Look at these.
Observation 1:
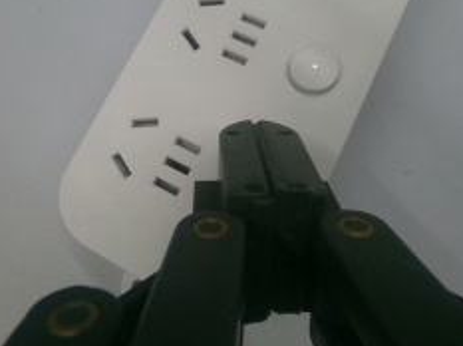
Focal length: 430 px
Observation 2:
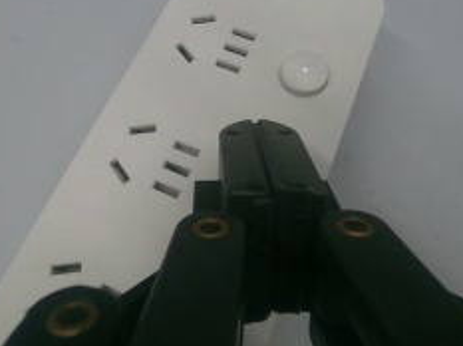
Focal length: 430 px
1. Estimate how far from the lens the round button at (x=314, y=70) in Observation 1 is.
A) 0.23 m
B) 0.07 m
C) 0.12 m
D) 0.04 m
C
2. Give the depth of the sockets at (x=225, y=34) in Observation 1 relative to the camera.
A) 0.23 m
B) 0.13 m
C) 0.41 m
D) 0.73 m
B
